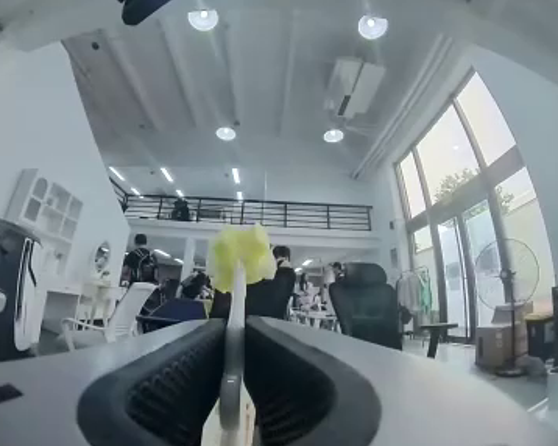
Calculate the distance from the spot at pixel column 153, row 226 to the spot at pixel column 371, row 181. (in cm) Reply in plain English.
Just about 658 centimetres.
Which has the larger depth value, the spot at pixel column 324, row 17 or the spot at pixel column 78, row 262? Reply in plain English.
The spot at pixel column 324, row 17, it's more distant.
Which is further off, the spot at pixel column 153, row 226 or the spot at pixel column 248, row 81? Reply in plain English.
Looks like the spot at pixel column 153, row 226.
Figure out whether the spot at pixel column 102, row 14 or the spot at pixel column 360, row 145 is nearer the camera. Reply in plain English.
The spot at pixel column 102, row 14 is nearer.
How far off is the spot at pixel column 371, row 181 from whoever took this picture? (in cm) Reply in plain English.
It's roughly 703 centimetres from the lens.
